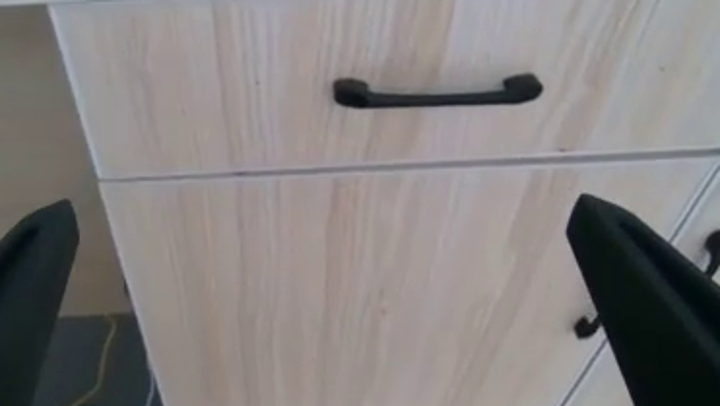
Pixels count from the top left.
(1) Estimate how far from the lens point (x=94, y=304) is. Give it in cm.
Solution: Roughly 124.8cm
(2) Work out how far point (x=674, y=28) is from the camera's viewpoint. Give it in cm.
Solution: Roughly 43.2cm
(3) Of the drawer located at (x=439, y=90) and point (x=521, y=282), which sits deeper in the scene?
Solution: Point (x=521, y=282)
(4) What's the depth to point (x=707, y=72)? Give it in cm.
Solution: Roughly 46.8cm
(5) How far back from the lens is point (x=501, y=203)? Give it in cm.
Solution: Roughly 53.3cm
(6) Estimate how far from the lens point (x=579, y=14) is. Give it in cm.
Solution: Roughly 40.8cm
